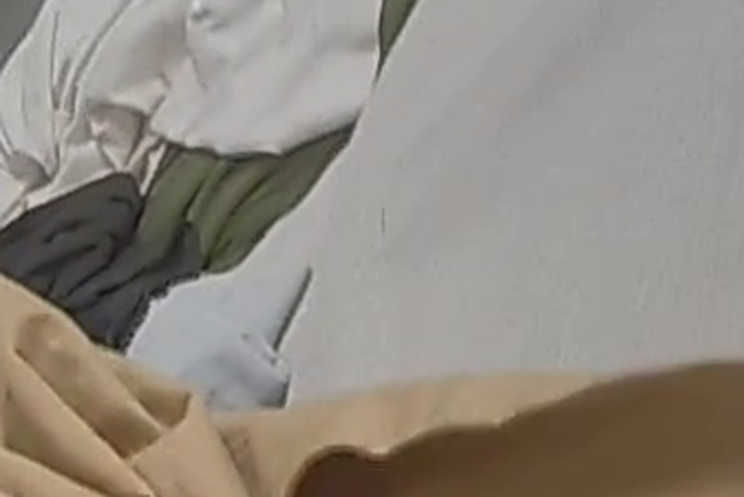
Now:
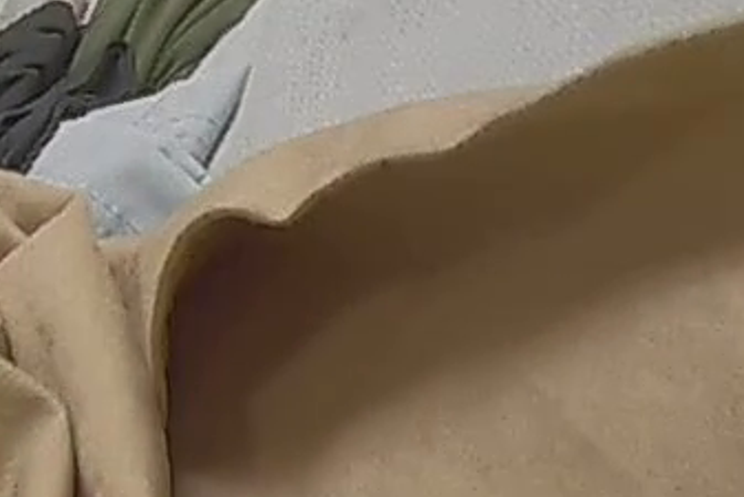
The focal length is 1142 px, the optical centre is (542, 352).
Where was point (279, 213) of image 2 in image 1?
[378, 450]
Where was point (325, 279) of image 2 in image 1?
[396, 476]
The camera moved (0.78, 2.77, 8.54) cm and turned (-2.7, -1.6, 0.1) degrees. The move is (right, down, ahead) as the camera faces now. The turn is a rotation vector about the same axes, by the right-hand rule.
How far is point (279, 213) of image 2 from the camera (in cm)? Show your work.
Same point in image 1: (378, 450)
Lens distortion: small
Without the rotation = (378, 450) rotated by (2.7, 1.6, -0.1) degrees = (411, 396)
Shift in y = 396 - 213 = 183 px
Pixels from centre = 396 - 352 = 44 px
Depth = (focal length * move down - pixels from centre * move ahead) / shift = (1142 * 2.77 - 44 * 8.54) / 183 = (3163.34 - 375.76) / 183 = 2787.58 / 183 = 15.2 cm
